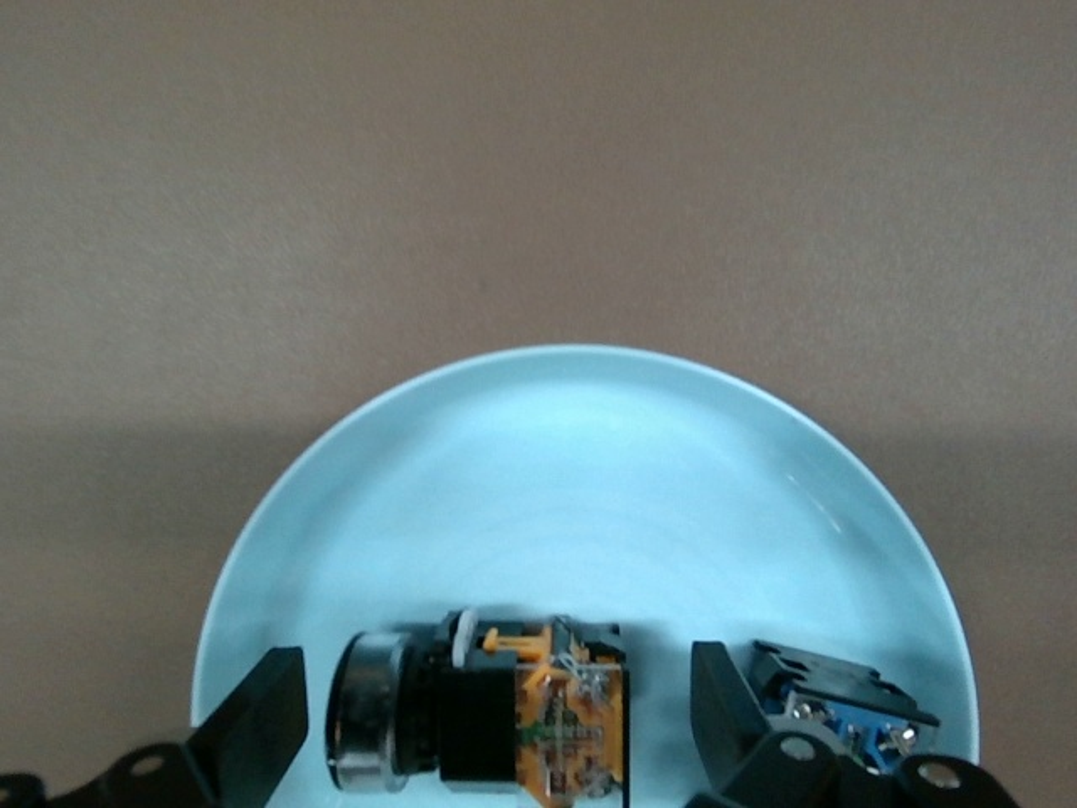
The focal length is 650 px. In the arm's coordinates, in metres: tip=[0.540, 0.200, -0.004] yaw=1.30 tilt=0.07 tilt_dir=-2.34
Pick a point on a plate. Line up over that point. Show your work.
Plate: at (636, 489)
Where the gripper would land: (503, 658)
Offset right in the picture ~ 0.034 m
Offset up in the picture ~ 0.043 m
Picture right, in the arm's axes = (cos(yaw), sin(yaw)) = (cos(1.30), sin(1.30)) = (0.267, 0.964)
Picture up, in the arm's axes = (-sin(yaw), cos(yaw)) = (-0.964, 0.267)
Move = offset right * picture right + offset up * picture up = 0.034 * (0.267, 0.964) + 0.043 * (-0.964, 0.267) = (-0.032, 0.044) m
Target = tip + move = (0.540, 0.200) + (-0.032, 0.044) = (0.508, 0.244) m
Length of the move = sqrt((-0.032)**2 + 0.044**2) = 0.054 m
Already lined up (within 0.02 m)? 0.054 >= 0.02, so no
